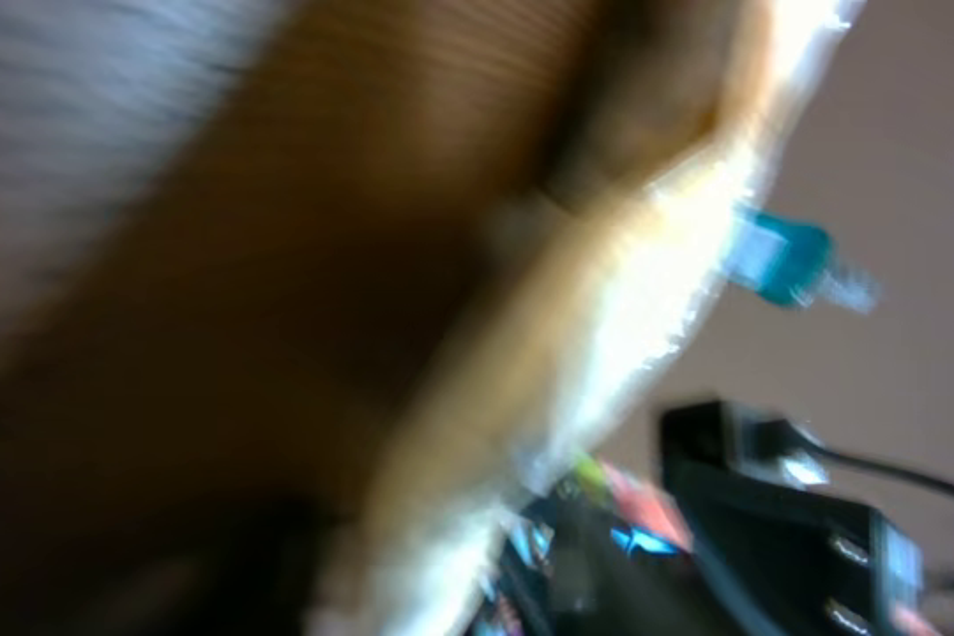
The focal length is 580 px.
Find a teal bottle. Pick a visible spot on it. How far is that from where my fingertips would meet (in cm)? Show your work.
Where the fingertips would meet: pixel (438, 521), depth ~ 9.5 cm
Teal bottle: pixel (787, 265), depth ~ 47.0 cm
Ahead = object depth - fingertip depth = 47.0 - 9.5 = 37.5 cm
Right of the fingertips ~ 28.4 cm
Down from the fingertips ~ -7.7 cm
Total distance = sqrt(ahead**2 + right**2 + down**2) = sqrt(37.5**2 + 28.4**2 + (-7.7)**2) = 47.7 cm
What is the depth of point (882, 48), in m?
0.573
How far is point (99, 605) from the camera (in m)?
0.061
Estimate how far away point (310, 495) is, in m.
0.095
